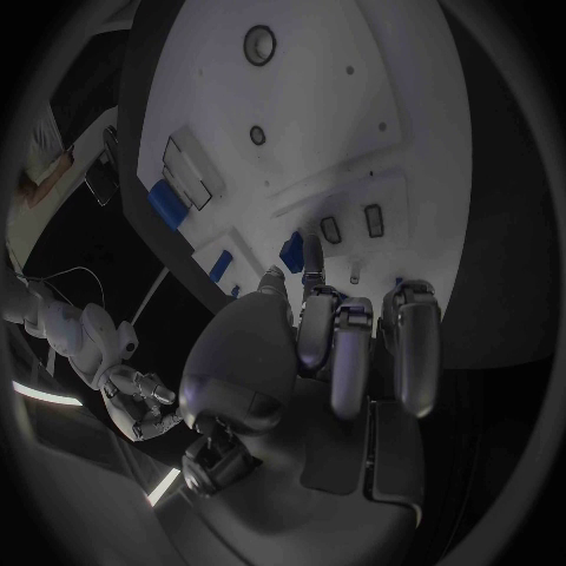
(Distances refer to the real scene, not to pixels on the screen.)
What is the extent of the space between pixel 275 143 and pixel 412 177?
0.098 metres

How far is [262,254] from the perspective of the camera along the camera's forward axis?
207 millimetres

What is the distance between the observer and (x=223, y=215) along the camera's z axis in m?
0.185

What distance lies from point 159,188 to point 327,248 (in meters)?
0.225

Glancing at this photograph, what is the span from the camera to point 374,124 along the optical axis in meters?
0.065

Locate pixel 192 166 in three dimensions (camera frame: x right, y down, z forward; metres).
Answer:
(-0.091, -0.092, 0.126)

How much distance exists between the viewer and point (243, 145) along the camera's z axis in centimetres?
10.7

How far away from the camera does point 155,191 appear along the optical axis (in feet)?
0.528

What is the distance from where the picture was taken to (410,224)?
0.328ft

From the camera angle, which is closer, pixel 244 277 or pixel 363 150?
pixel 363 150

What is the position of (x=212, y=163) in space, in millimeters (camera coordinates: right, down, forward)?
(-74, -99, 137)

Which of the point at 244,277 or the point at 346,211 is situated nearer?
the point at 346,211

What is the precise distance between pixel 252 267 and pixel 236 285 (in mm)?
73

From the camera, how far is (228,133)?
106mm

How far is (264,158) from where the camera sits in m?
0.109

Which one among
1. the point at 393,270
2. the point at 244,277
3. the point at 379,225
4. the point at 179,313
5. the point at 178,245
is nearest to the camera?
the point at 379,225

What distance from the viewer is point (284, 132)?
0.297ft

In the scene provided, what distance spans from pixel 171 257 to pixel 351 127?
1.738 feet

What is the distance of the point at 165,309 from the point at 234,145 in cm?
112.3

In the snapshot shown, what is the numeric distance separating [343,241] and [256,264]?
12.6cm

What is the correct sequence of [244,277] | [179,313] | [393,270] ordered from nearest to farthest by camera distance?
[393,270]
[244,277]
[179,313]

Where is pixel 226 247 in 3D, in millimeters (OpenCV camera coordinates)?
(-78, -40, 205)
